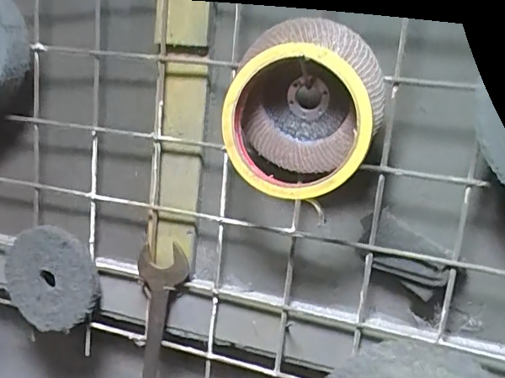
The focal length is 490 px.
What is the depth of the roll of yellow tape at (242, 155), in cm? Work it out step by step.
Edges: (296, 42), (296, 200)
Real span ≈ 9.4 cm
Span in the image = 200 - 42 = 158 px
Depth = focal length × real span / span in the image = 490 × 9.4 / 158 = 29.2 cm
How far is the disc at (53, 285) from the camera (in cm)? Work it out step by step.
Edges: (51, 224), (51, 331)
Real span ≈ 8.7 cm
Span in the image = 331 - 224 = 107 px
Depth = focal length × real span / span in the image = 490 × 8.7 / 107 = 39.8 cm
